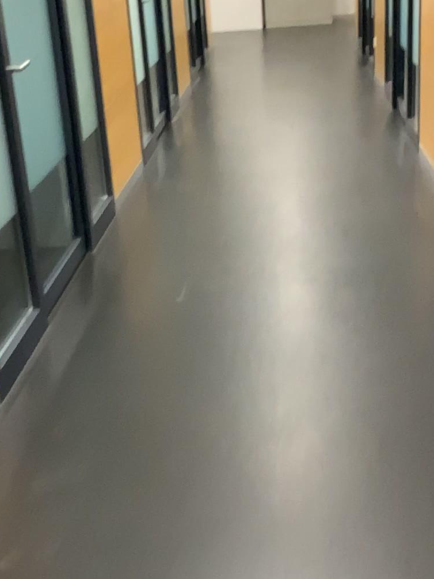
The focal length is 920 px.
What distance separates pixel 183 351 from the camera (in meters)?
3.39

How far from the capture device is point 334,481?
2.54 m

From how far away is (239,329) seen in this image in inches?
139

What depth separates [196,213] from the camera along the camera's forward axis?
4929 millimetres

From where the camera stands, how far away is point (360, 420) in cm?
283

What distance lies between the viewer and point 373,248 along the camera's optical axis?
425 centimetres

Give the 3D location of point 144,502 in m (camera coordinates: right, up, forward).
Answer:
(-0.19, -0.57, 2.49)

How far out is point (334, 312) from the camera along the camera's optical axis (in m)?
3.61

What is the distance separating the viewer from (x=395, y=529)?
232cm

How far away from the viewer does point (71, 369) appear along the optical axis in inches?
131
